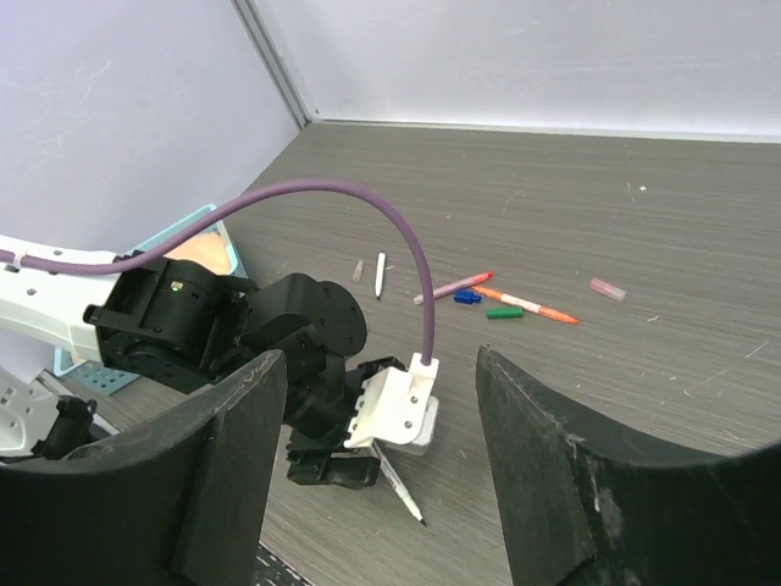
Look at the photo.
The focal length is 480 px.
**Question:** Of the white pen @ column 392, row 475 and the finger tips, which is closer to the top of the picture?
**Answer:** the finger tips

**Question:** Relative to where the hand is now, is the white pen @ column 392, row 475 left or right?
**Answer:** right

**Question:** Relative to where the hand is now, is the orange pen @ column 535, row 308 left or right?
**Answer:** right

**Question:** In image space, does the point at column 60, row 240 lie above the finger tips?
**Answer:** yes

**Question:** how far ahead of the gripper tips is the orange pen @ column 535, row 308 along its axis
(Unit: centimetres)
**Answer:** 26.7 centimetres

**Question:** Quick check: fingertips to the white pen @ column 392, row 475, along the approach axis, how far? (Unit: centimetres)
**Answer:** 9.3 centimetres

